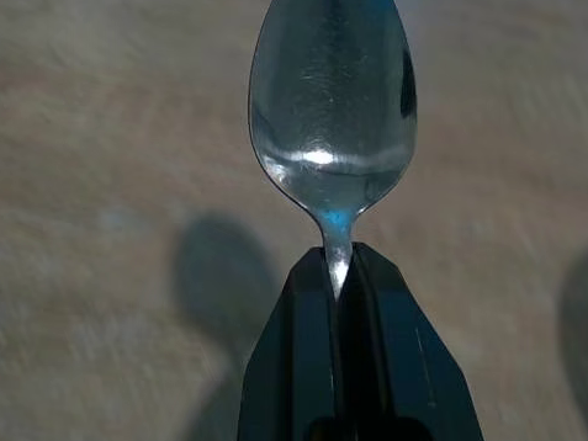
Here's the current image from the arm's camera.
- Now determine: the spot at pixel (259,279) or the spot at pixel (185,4), which is farther from the camera?
= spot at pixel (185,4)
- The spot at pixel (125,264) closer than 20 inches to the lens?
= Yes.
- What's the camera depth reading for the spot at pixel (238,277) in inches? Round it.
= 7
- The spot at pixel (147,81) — depth in inches? Round it.
= 9
- Find which of the spot at pixel (26,51) and the spot at pixel (79,293) lies farther from the camera.
= spot at pixel (26,51)
- What is the true 3D distance from the spot at pixel (147,81) to the spot at pixel (259,279) in inches? Round it.
= 4
- Could you tell me how far apart the spot at pixel (238,277) and the spot at pixel (185,4) really are in inches? Round it.
= 7
